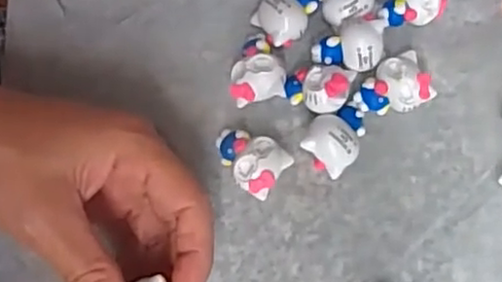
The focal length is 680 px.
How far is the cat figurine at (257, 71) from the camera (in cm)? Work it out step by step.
Opposite edges: (257, 33), (257, 103)
Actual size ≈ 3.3 cm
Size in the image = 103 - 33 = 70 px
Distance from the camera = focal length × actual size / size in the image = 680 × 3.3 / 70 = 32.1 cm
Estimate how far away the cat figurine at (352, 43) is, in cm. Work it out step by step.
Opposite edges: (311, 48), (384, 48)
Actual size ≈ 3.4 cm
Size in the image = 384 - 311 = 73 px
Distance from the camera = focal length × actual size / size in the image = 680 × 3.4 / 73 = 31.7 cm
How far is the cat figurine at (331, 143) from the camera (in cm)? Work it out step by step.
Opposite edges: (314, 165), (363, 116)
Actual size ≈ 3.2 cm
Size in the image = √((363 - 314)² + (165 - 116)²) = 69 px
Distance from the camera = focal length × actual size / size in the image = 680 × 3.2 / 69 = 31.5 cm
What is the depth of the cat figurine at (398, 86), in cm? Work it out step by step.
Opposite edges: (352, 107), (426, 70)
Actual size ≈ 3.9 cm
Size in the image = √((426 - 352)² + (107 - 70)²) = 83 px
Distance from the camera = focal length × actual size / size in the image = 680 × 3.9 / 83 = 32.0 cm
